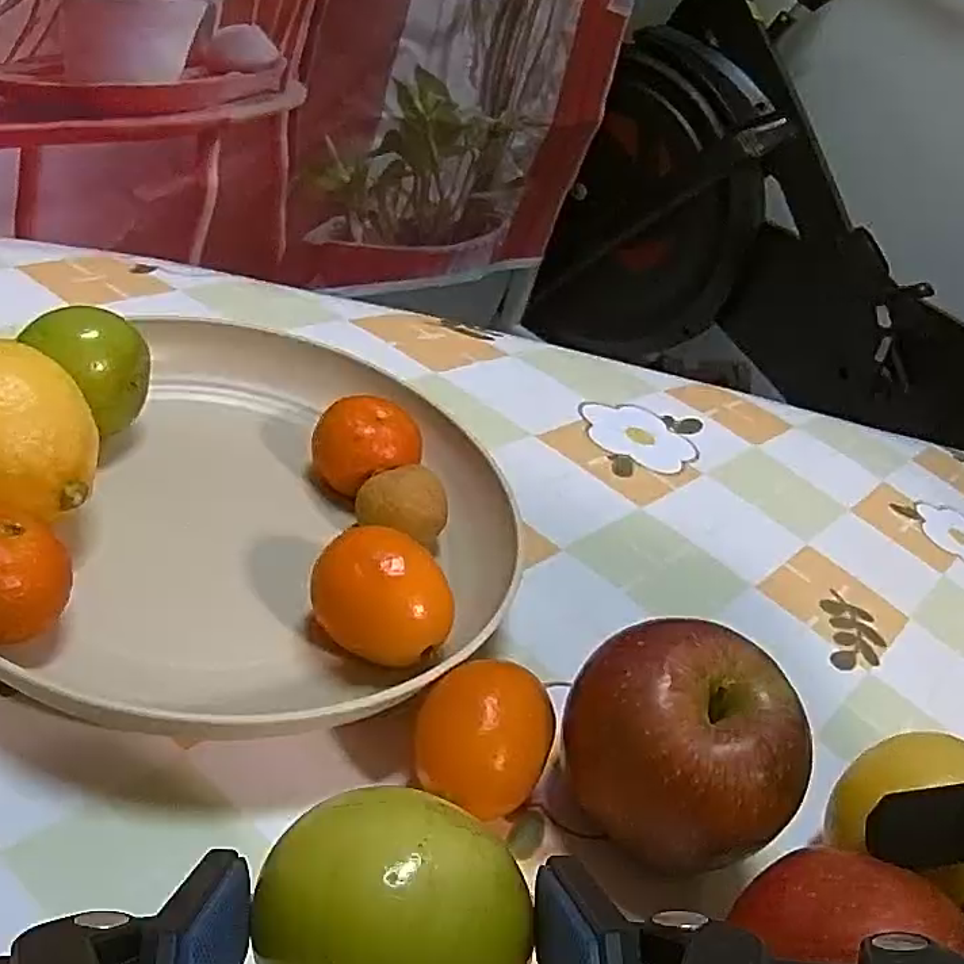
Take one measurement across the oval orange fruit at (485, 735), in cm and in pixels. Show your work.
Real size: about 3.5 cm
Edge pixels: (420, 703), (545, 765)
Size in the image = sqrt((545 - 420)^2 + (765 - 703)^2) = 140 px
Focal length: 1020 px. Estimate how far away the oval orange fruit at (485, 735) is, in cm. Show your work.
Depth = focal length * real size / size in the image = 1020 * 3.5 / 140 = 25.5 cm
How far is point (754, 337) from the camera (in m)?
1.34
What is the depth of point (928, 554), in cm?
43.3
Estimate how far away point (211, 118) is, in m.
0.85
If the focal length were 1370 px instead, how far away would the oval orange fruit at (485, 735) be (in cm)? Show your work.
Depth = focal length * real size / size in the image = 1370 * 3.5 / 140 = 34.2 cm
